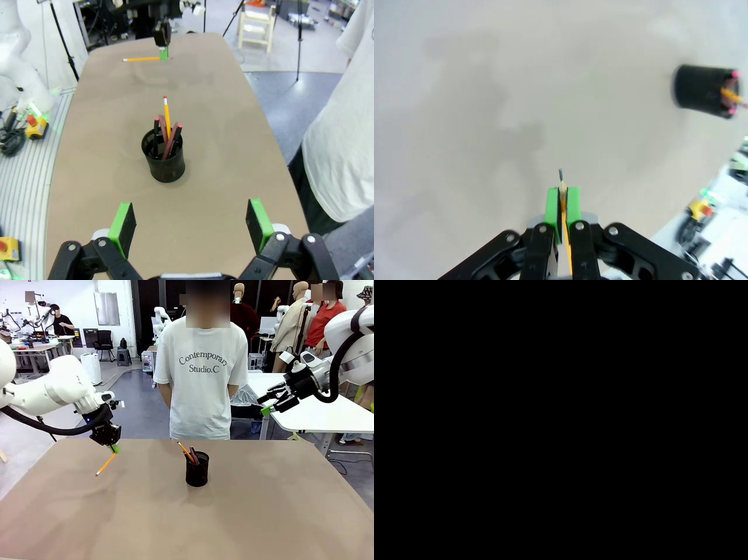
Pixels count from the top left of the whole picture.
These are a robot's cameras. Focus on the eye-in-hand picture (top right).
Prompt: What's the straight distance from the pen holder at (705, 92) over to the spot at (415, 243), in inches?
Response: 18.5 inches.

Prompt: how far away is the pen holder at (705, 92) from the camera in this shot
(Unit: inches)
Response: 10.1 inches.

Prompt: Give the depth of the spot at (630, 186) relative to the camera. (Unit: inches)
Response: 13.5 inches.

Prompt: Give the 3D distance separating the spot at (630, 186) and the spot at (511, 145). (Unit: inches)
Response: 8.4 inches.

